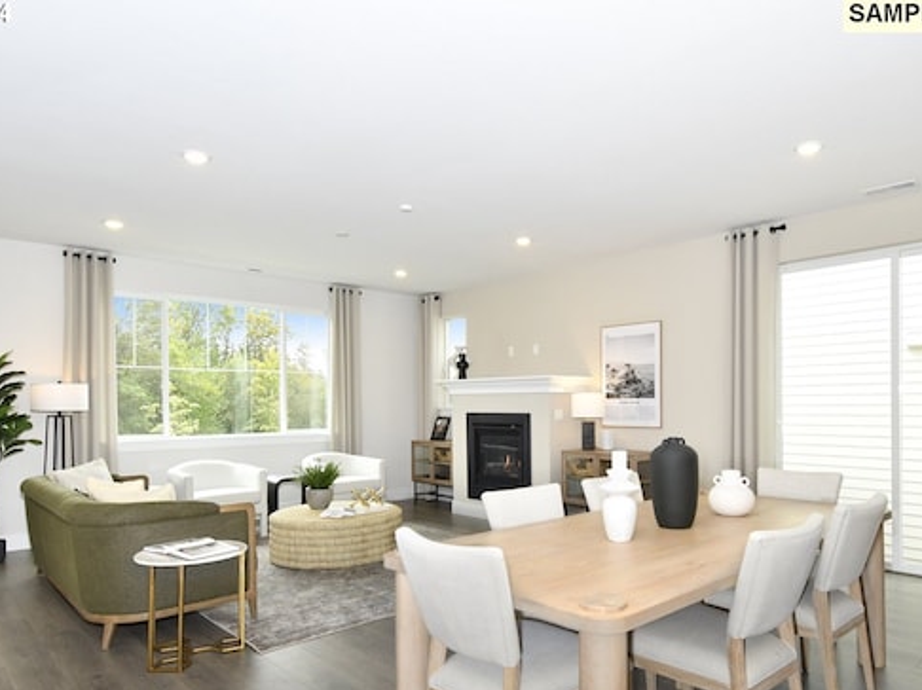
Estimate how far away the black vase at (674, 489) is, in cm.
275.2
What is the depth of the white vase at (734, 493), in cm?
305.9
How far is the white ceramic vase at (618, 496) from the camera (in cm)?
252.3
